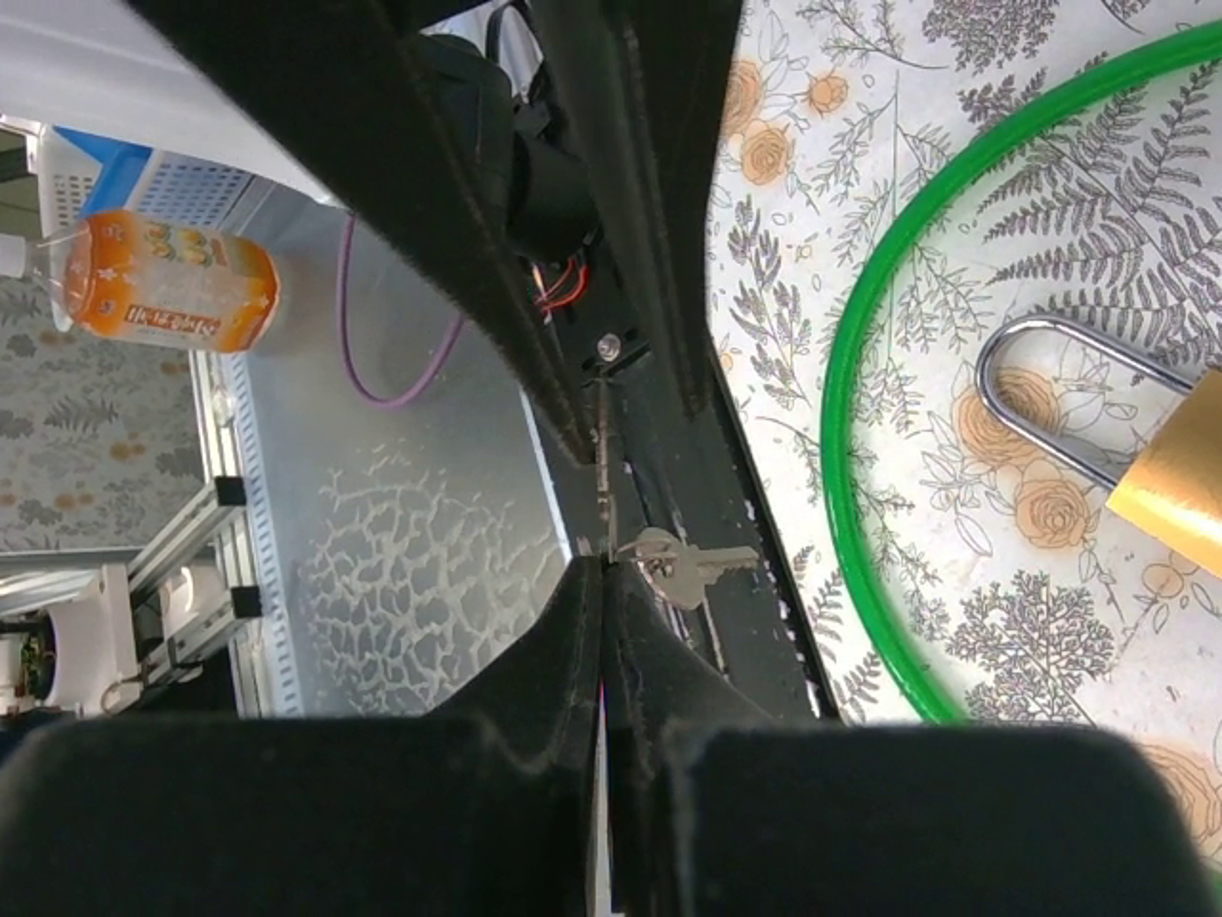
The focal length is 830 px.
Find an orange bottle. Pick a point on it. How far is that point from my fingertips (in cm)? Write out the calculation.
Where the fingertips would meet: at (606, 570), depth ≈ 14.9 cm
Orange bottle: at (155, 281), depth ≈ 65.2 cm
Ahead = object depth − fingertip depth = 65.2 − 14.9 = 50.3 cm
Right of the fingertips ≈ -36.1 cm
Down from the fingertips ≈ -16.6 cm
Straight-line distance = √(ahead² + right² + down²) = √(50.3² + (-36.1)² + (-16.6)²) = 64.1 cm
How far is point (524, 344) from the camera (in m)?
0.119
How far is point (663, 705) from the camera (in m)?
0.080
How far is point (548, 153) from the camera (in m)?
0.436
